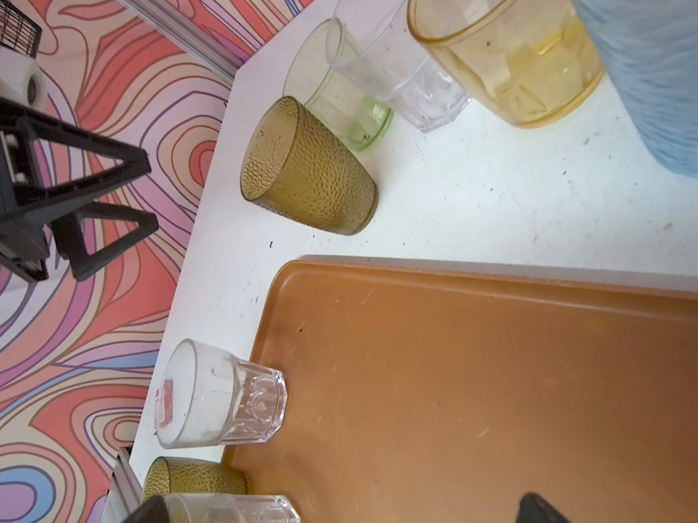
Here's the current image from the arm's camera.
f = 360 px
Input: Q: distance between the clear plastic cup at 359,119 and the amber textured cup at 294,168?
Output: Approx. 3.9 inches.
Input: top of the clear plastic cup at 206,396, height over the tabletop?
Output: Approx. 3.7 inches.
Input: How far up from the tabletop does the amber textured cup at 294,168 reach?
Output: Approx. 3.9 inches.
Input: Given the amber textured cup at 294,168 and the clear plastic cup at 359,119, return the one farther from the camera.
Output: The clear plastic cup.
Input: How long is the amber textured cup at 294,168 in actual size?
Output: Approx. 4.4 inches.
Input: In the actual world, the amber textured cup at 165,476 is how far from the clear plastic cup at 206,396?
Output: Approx. 3.2 inches.
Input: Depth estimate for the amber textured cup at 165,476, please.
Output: Approx. 11.7 inches.
